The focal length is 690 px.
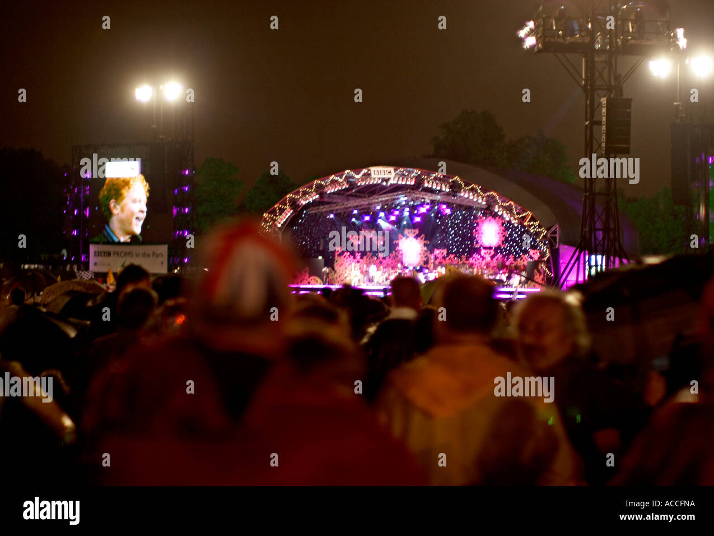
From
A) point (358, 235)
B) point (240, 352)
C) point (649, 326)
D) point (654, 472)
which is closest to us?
point (240, 352)

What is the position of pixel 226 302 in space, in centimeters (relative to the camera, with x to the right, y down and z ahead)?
(-29, 8, 152)

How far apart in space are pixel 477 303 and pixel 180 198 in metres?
21.0

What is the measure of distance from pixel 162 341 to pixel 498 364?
105 centimetres

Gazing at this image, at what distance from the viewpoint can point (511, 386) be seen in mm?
2184

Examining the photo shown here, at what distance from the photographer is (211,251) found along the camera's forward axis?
154 centimetres

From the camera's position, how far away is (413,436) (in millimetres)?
2111

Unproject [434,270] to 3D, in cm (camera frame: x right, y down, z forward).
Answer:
(283, 9, 2518)

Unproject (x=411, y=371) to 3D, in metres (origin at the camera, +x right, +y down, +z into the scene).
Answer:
(0.17, 0.33, 2.20)

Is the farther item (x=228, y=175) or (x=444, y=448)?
(x=228, y=175)

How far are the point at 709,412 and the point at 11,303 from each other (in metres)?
6.56

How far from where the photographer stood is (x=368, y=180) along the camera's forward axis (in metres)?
22.7

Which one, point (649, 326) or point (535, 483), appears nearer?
point (535, 483)

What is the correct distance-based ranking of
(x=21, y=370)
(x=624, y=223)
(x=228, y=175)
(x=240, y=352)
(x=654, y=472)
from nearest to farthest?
1. (x=240, y=352)
2. (x=654, y=472)
3. (x=21, y=370)
4. (x=624, y=223)
5. (x=228, y=175)

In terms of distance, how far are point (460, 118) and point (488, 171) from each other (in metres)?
30.1

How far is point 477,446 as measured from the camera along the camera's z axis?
79.9 inches

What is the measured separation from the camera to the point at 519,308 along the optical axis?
2.69m

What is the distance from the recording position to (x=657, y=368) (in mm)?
3420

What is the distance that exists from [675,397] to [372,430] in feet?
4.90

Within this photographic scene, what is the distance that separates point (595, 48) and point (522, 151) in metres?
40.3

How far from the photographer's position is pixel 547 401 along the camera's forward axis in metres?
2.24

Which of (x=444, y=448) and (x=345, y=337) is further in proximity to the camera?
(x=444, y=448)

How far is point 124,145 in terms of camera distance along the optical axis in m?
23.5
